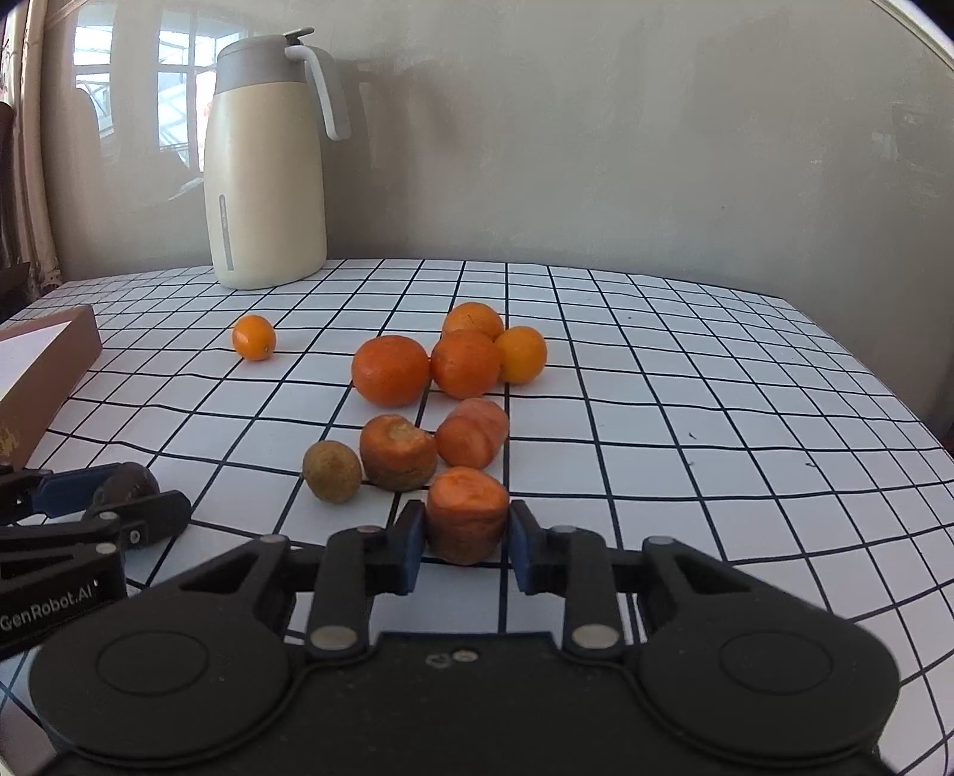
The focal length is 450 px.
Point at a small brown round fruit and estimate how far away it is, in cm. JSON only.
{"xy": [329, 467], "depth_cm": 17.2}
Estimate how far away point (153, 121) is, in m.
0.427
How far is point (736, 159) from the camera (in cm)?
41.6
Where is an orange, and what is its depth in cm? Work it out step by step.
Position in the image: (389, 368)
Edge pixels: (351, 371), (429, 371)
Apparent span = 429 - 351 = 78 px
Physical span ≈ 4.2 cm
Depth = focal length * physical span / apparent span = 450 * 4.2 / 78 = 24.2 cm
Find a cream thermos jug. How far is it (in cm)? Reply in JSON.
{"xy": [263, 149], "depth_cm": 34.3}
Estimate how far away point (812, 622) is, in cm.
4.9
